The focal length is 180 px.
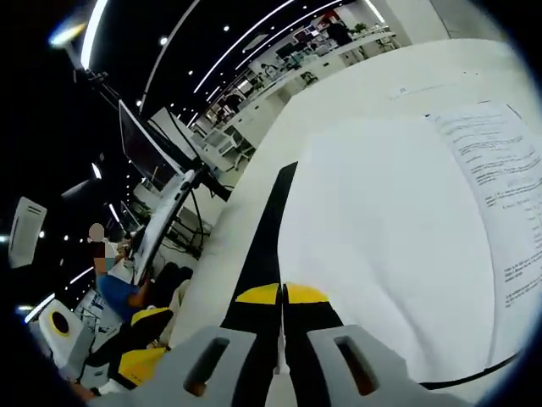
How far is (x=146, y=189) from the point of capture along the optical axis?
4.446 m

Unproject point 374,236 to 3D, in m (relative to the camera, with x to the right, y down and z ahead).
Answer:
(0.090, 0.027, 0.148)

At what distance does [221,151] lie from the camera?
305.2 cm

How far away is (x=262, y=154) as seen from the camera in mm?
522

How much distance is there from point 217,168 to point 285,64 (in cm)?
397.7

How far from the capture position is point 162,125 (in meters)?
3.548

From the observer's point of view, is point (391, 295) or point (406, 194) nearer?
point (391, 295)

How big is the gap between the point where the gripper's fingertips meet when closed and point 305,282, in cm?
5.3

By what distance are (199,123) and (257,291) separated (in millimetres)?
6119

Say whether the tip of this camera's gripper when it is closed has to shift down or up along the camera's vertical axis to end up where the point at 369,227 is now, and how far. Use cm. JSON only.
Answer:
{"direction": "up", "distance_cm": 4.3}

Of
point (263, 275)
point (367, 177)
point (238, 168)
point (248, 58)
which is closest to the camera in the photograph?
point (367, 177)

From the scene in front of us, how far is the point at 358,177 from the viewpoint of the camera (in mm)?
207

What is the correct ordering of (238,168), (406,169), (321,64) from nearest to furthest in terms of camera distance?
(406,169) < (321,64) < (238,168)

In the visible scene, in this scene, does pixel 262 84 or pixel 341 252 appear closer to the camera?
pixel 341 252

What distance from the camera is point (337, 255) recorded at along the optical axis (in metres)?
0.166

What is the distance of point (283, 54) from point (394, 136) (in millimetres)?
5952

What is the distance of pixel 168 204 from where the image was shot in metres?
0.326

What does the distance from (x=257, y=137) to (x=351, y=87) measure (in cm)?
240.1

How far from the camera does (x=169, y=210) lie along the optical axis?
0.998 feet

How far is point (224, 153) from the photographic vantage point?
10.101 feet

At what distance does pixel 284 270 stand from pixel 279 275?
1.2 cm

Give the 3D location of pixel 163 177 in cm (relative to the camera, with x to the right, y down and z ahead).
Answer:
(-29.8, -7.9, 39.2)

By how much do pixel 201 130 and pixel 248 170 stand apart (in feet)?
18.337

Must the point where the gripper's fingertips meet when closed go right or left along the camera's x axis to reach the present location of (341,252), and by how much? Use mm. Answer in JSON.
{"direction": "right", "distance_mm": 58}

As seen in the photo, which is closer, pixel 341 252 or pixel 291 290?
pixel 291 290

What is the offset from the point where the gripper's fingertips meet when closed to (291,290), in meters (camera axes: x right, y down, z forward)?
(0.004, -0.013, -0.028)

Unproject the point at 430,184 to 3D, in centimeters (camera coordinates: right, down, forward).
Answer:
(14.8, -2.3, 12.6)
